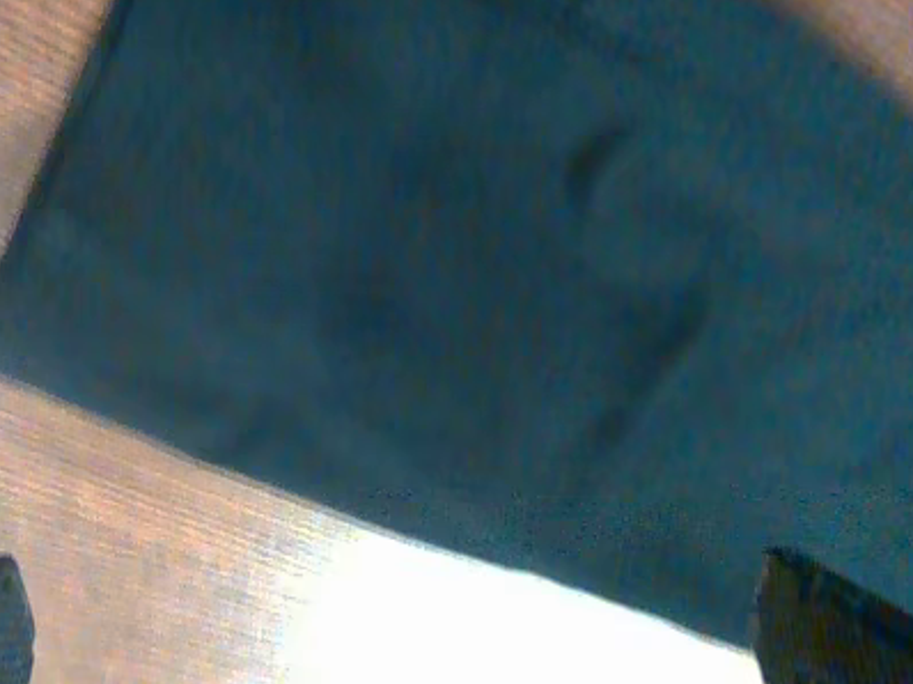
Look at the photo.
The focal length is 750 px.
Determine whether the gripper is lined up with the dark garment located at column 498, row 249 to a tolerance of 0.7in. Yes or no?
no
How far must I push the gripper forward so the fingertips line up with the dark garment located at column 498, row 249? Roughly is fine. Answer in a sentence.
The axial distance from the jaws to the dark garment located at column 498, row 249 is 8cm.
